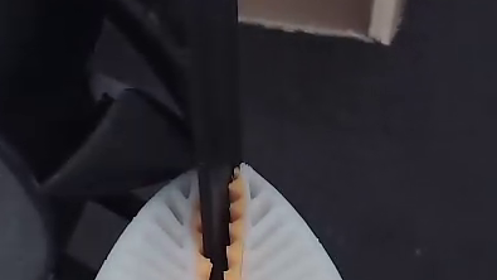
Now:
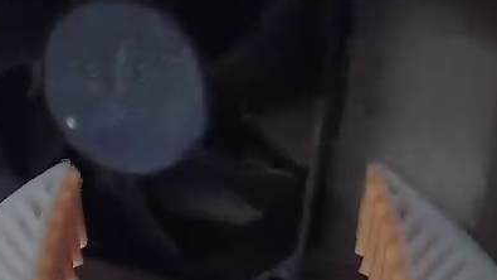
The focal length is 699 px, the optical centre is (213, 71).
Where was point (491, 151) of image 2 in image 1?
out of view
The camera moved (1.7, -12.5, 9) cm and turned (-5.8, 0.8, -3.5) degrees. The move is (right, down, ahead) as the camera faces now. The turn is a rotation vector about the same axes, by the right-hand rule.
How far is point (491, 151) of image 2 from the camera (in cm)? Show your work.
Same point in image 1: out of view, so can't triangulate
Depth ≈ 16.0 cm
